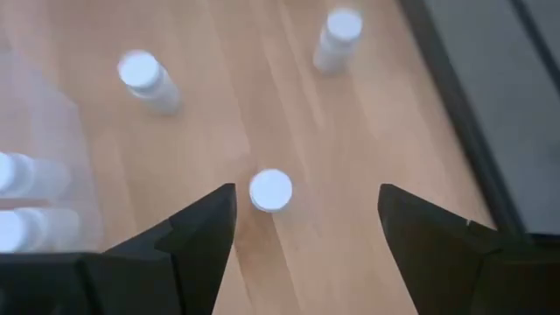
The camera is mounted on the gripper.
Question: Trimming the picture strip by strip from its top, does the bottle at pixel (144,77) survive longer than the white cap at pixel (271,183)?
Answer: No.

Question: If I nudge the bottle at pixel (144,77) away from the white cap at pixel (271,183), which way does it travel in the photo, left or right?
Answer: Left.

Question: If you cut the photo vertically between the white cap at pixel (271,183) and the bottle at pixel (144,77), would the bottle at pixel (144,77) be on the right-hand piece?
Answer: No.

